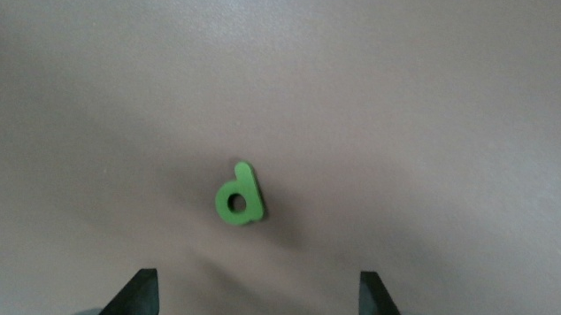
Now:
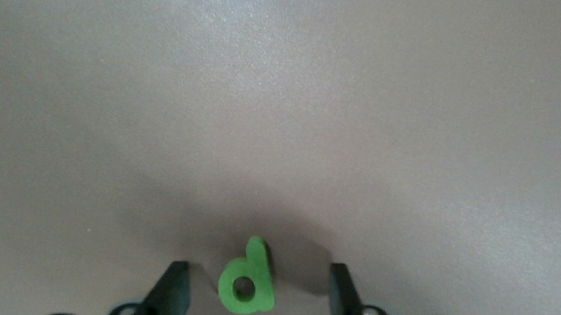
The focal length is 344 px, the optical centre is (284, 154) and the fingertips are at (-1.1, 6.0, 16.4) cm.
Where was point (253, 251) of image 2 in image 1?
[241, 172]
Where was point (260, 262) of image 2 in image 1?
[248, 180]
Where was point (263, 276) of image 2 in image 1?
[252, 191]
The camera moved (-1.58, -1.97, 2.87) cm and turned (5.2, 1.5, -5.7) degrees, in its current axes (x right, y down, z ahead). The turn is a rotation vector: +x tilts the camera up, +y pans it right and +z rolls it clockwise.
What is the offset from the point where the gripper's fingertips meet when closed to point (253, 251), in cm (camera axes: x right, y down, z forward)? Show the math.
Same point in image 1: (241, 172)
Lens distortion: small
Without the rotation = (241, 172) rotated by (-5.2, -1.5, 5.7) degrees = (228, 199)
Disparity in y = 199 − 251 = -52 px
Pixels from centre = 199 − 154 = 45 px
Depth = (focal length × move down − pixels from centre × move ahead) ÷ disparity = (344 × (-1.97) − 45 × 2.87) ÷ (-52) = (-677.68 − 129.15) ÷ (-52) = -806.83 ÷ (-52) = 15.5 cm
Right of the camera = (x − centre x) × depth ÷ focal length = (253 − 284) × 15.5 ÷ 344 = -1.4 cm
Down from the camera = (y − centre y) × depth ÷ focal length = (251 − 154) × 15.5 ÷ 344 = 4.4 cm
From the fingertips = (right, down, depth) − fingertips = (-1.4, 4.4, 15.5) − (-1.1, 6.0, 16.4) = (-0.3, -1.6, -0.9) cm
If I closed now, would that point be between the fingertips? maybe
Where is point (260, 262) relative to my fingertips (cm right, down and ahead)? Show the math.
Same point in image 1: (248, 180)
Lens distortion: small
Without the rotation = (248, 180) rotated by (-5.2, -1.5, 5.7) degrees = (234, 208)
Disparity in y = 208 − 262 = -54 px
Pixels from centre = 208 − 154 = 54 px
Depth = (focal length × move down − pixels from centre × move ahead) ÷ disparity = (344 × (-1.97) − 54 × 2.87) ÷ (-54) = (-677.68 − 154.98) ÷ (-54) = -832.66 ÷ (-54) = 15.4 cm
Right of the camera = (x − centre x) × depth ÷ focal length = (260 − 284) × 15.4 ÷ 344 = -1.1 cm
Down from the camera = (y − centre y) × depth ÷ focal length = (262 − 154) × 15.4 ÷ 344 = 4.8 cm
From the fingertips = (right, down, depth) − fingertips = (-1.1, 4.8, 15.4) − (-1.1, 6.0, 16.4) = (0.0, -1.2, -1.0) cm
If I closed now, would that point be between the fingertips? maybe
